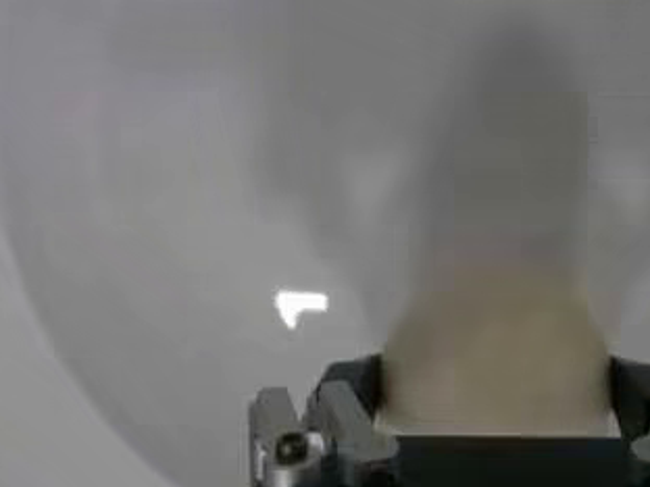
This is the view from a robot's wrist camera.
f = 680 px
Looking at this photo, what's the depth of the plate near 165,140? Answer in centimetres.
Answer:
~26.4 cm
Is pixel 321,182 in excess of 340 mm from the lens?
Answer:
No
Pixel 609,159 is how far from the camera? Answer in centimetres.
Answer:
~24.2 cm
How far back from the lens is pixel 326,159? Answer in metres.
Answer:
~0.259 m
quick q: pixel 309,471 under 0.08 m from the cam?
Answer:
No
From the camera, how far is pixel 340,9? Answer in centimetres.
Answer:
~25.0 cm
